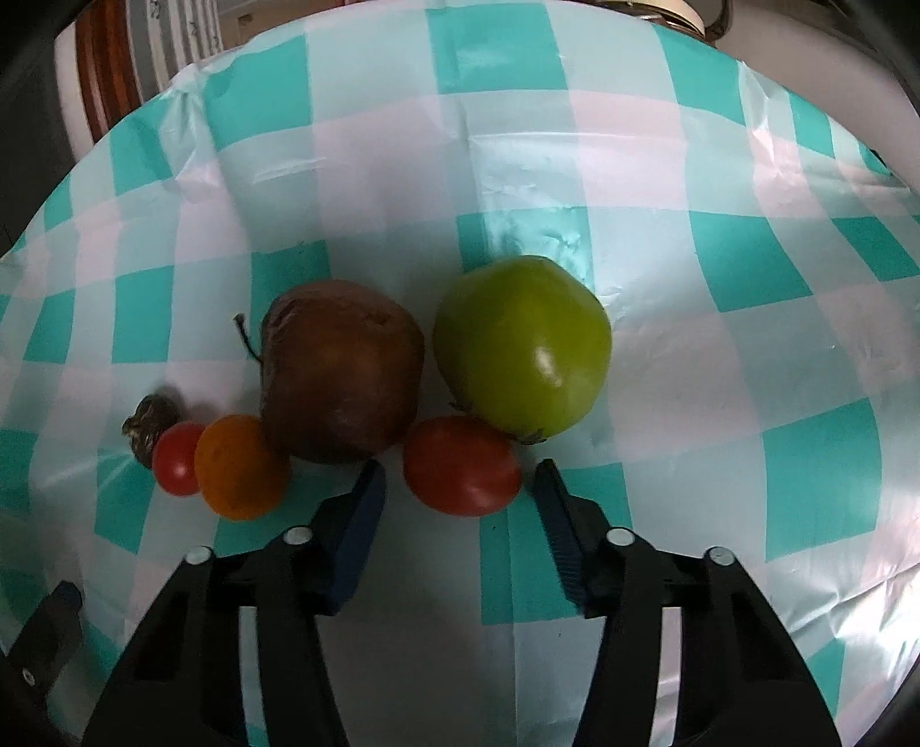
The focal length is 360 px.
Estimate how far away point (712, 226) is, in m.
0.131
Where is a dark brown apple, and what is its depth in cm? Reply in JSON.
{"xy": [341, 372], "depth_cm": 9.7}
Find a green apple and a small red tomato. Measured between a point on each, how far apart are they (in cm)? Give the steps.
Green apple: at (522, 346), depth ≈ 9.9 cm
Small red tomato: at (462, 466), depth ≈ 10.5 cm
Difference in the image plane ≈ 3.9 cm
Depth difference = 10.5 - 9.9 = 0.6 cm
Total distance = √(difference in the image plane² + depth difference²) = √(3.9² + 0.6²) = 3.9 cm
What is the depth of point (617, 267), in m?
0.140
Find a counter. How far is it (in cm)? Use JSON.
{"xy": [748, 345], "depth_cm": 11.0}
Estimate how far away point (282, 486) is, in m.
0.118
